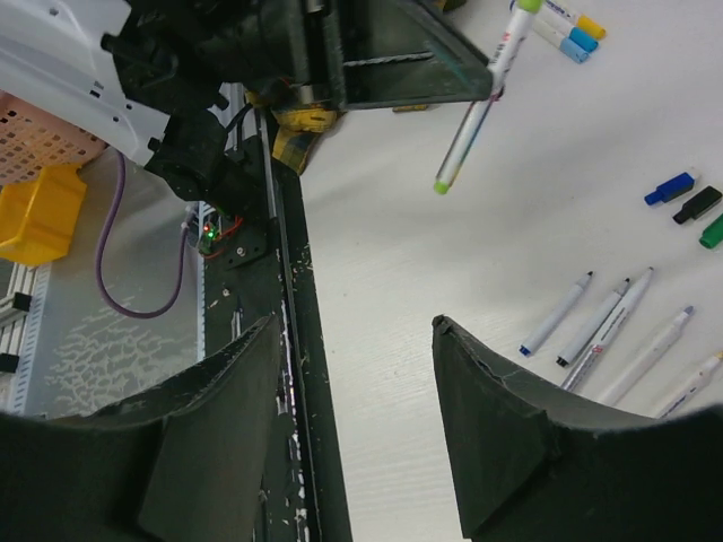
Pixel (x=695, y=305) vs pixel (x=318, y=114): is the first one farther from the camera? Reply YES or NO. NO.
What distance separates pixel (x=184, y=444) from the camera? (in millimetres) The depth is 68 millimetres.
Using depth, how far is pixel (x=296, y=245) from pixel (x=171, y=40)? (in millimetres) About 265 millimetres apart.
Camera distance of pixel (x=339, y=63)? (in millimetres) Approximately 233 millimetres.
